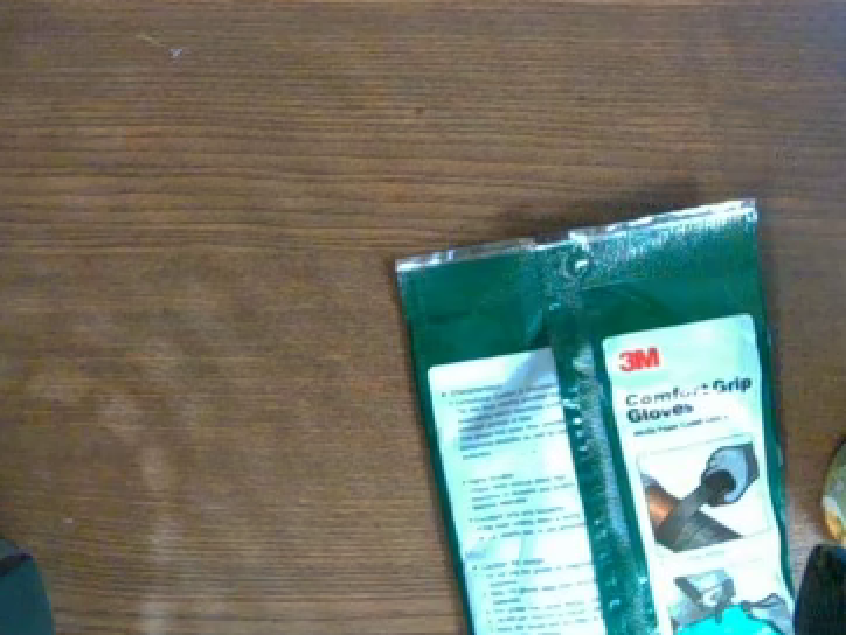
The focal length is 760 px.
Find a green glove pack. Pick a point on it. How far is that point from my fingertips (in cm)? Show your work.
Where the fingertips would meet: at (419, 594), depth ≈ 9.5 cm
Green glove pack: at (590, 332), depth ≈ 29.9 cm
Forward = object depth − fingertip depth = 29.9 − 9.5 = 20.4 cm
Right of the fingertips ≈ 6.5 cm
Down from the fingertips ≈ -3.1 cm
Straight-line distance = √(forward² + right² + down²) = √(20.4² + 6.5² + (-3.1)²) = 21.6 cm
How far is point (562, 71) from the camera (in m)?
0.318
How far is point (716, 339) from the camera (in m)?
0.298
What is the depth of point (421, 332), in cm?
30.8
